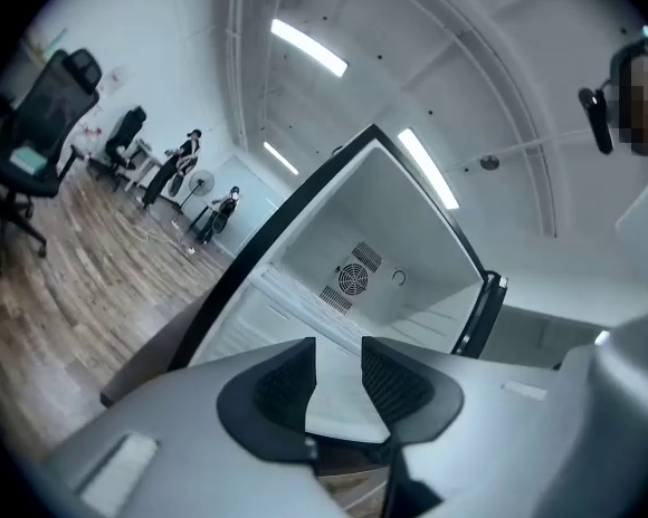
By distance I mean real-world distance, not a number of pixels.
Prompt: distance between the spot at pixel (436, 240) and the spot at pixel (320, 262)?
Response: around 25 centimeters

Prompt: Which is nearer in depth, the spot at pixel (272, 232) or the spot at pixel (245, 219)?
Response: the spot at pixel (272, 232)

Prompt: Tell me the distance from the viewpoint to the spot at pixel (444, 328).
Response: around 29 centimeters

